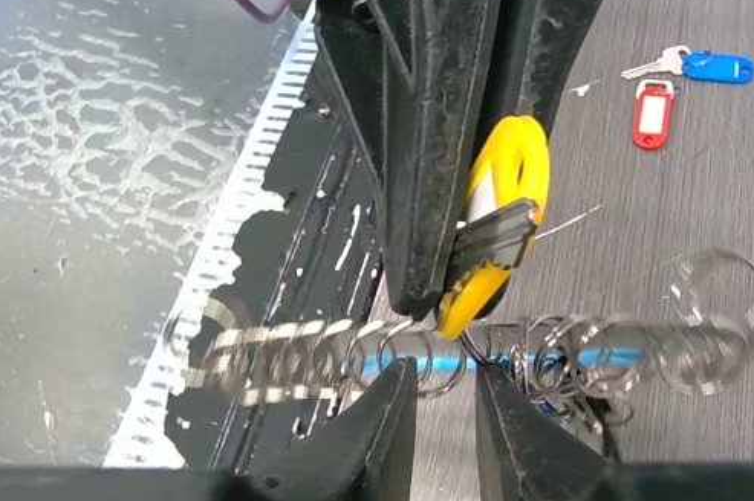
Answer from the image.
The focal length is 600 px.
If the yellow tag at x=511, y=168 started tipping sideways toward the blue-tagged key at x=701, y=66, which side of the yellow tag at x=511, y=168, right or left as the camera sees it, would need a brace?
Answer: Right
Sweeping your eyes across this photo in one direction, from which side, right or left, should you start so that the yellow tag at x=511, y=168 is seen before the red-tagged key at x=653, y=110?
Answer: Left
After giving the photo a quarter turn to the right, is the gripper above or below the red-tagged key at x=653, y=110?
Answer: Above
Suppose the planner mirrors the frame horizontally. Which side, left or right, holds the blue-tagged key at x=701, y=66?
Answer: Left
